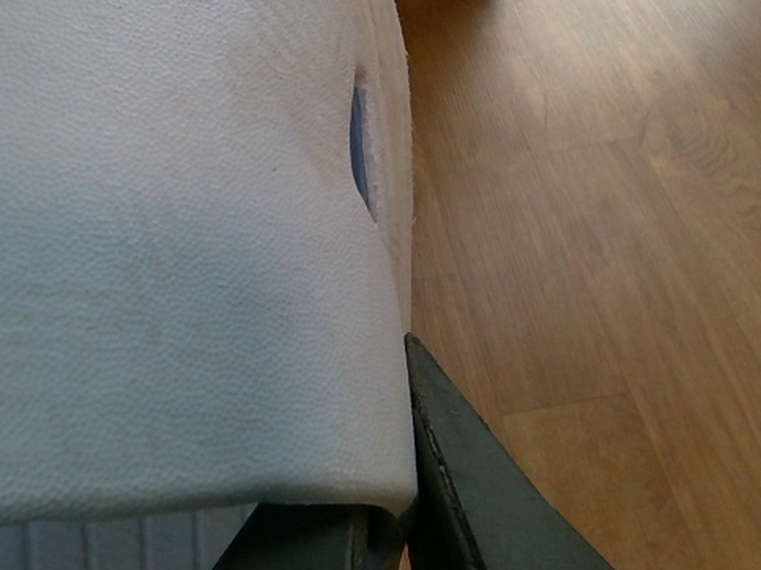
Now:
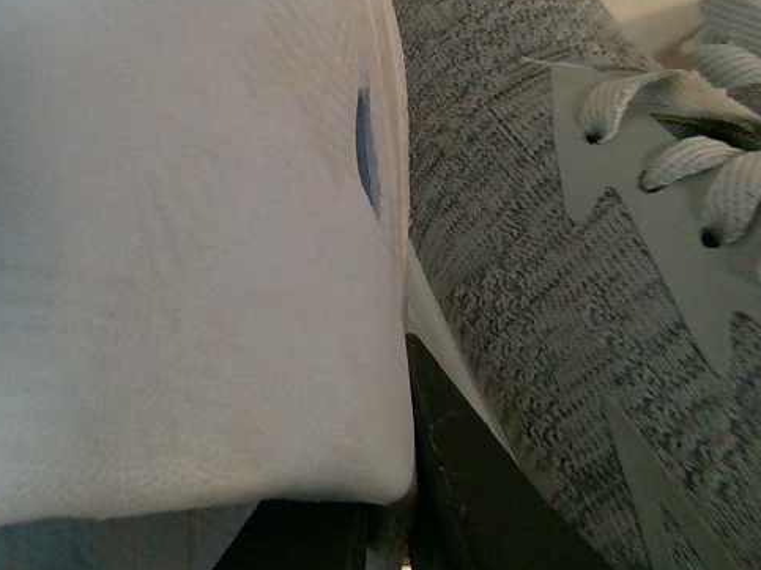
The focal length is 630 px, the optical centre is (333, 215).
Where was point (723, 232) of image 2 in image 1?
out of view
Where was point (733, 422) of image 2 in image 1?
out of view
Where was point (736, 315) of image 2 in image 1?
out of view
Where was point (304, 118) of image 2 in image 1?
moved
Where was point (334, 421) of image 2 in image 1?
moved
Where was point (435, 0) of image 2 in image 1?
out of view
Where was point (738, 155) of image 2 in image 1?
out of view
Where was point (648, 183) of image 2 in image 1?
out of view
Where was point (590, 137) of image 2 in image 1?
out of view
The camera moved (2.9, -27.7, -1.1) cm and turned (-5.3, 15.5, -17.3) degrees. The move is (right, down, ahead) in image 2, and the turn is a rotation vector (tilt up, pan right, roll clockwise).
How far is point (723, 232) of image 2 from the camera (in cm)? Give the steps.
Same point in image 1: out of view, so can't triangulate
Depth by eye ≈ 9.6 cm
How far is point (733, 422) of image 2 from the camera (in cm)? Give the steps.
Same point in image 1: out of view, so can't triangulate
Depth by eye ≈ 8.6 cm
